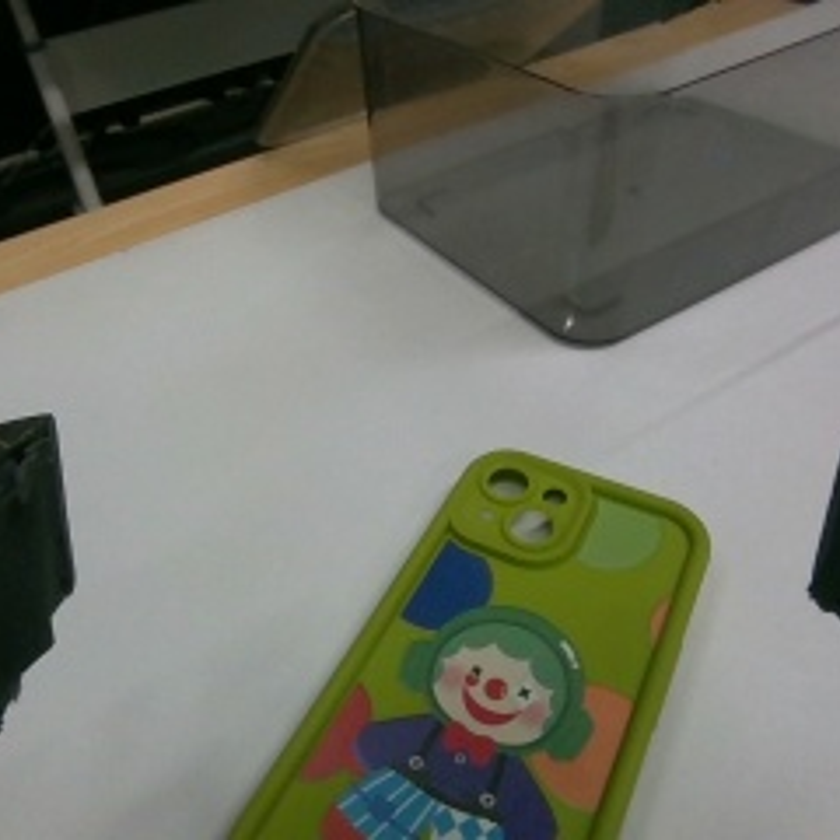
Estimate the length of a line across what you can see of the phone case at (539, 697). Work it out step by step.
True size: about 7.4 cm
Edges: (360, 636), (648, 735)
Apparent size = sqrt((648 - 360)^2 + (735 - 636)^2) = 305 px
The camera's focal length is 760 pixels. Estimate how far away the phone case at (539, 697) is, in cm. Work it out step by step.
Depth = focal length * true size / apparent size = 760 * 7.4 / 305 = 18.4 cm
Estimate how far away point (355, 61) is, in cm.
38.7
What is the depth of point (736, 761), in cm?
18.3
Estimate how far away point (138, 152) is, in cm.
184.0
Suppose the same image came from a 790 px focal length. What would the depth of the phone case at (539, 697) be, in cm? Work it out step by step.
Depth = focal length * true size / apparent size = 790 * 7.4 / 305 = 19.2 cm
